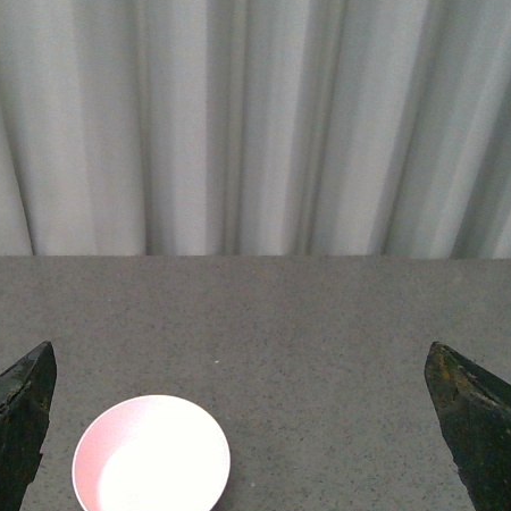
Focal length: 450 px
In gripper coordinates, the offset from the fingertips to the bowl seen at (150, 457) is 2 inches to the left, 11 inches down and 7 inches forward.
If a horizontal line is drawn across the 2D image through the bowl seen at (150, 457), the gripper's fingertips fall above it.
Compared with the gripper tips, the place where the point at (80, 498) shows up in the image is lower.
